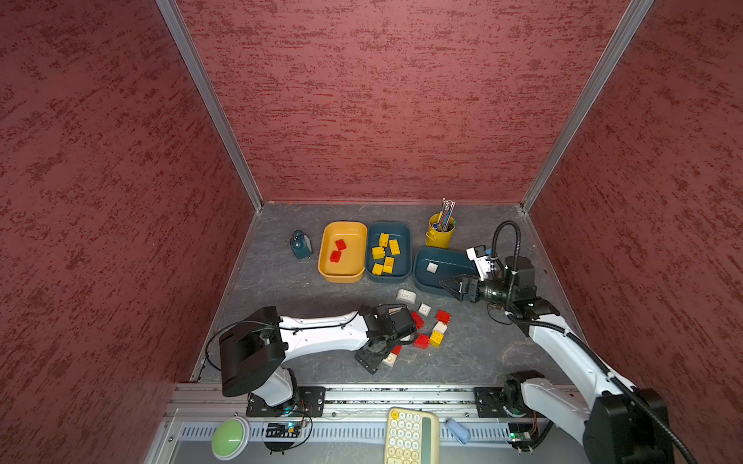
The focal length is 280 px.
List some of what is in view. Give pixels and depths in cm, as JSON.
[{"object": "yellow rectangular bin", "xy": [343, 251], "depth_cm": 107.9}, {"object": "small teal bottle", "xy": [301, 243], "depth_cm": 100.6}, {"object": "white lego", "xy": [440, 326], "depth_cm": 88.5}, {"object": "pens in cup", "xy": [448, 206], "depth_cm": 101.0}, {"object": "blue eraser", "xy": [457, 428], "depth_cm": 69.5}]
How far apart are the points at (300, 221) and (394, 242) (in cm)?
41.3
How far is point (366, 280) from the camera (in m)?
1.000
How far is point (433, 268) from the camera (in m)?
1.021
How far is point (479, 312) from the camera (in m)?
0.929
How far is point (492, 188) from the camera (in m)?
1.224
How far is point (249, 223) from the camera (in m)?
1.227
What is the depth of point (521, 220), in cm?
122.6
